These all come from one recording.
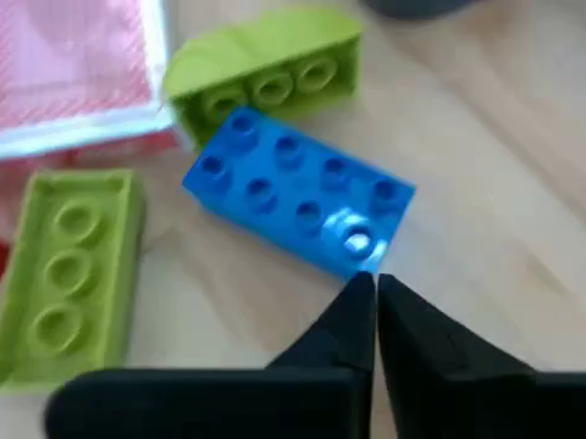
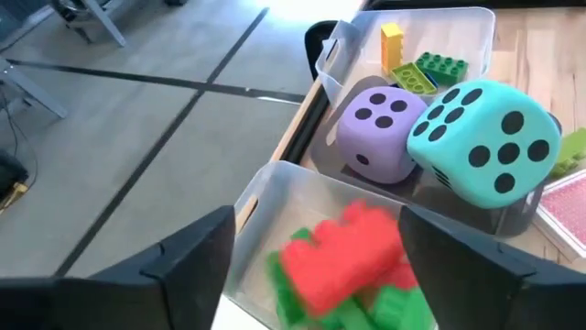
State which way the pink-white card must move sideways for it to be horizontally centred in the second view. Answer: left
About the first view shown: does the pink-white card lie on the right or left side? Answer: left
